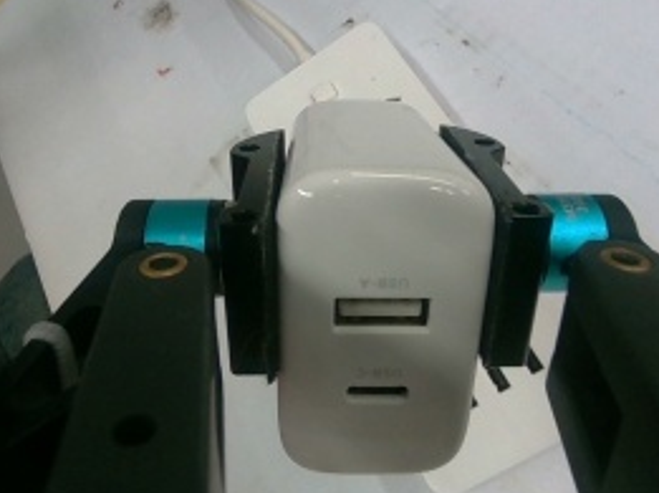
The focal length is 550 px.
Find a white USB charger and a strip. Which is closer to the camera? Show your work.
White USB charger: pixel (379, 294), depth ≈ 8.4 cm
Strip: pixel (359, 64), depth ≈ 28.4 cm
Comparison: 8.4 < 28.4
Closer: white USB charger
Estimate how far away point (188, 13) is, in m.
0.397
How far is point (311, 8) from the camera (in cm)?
35.2
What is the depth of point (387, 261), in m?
0.082
